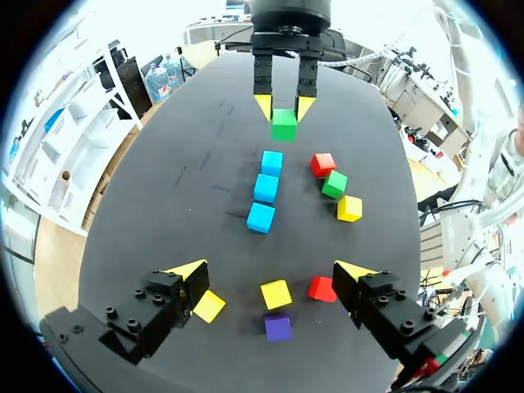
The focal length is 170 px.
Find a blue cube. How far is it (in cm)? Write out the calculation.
Pixel: (260, 214)
Endpoints: (256, 230), (263, 206)
Span in the image = sqrt((263 - 256)^2 + (230 - 206)^2) = 25 px
Actual span: about 3.3 cm
Depth = focal length * actual span / span in the image = 170 * 3.3 / 25 = 22.4 cm
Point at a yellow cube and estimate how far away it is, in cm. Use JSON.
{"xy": [275, 292], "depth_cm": 18.6}
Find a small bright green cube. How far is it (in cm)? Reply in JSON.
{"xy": [333, 188], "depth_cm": 25.5}
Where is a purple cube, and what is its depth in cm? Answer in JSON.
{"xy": [277, 323], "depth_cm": 16.9}
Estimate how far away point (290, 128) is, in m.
0.195
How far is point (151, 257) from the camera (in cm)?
21.0
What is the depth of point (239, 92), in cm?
38.2
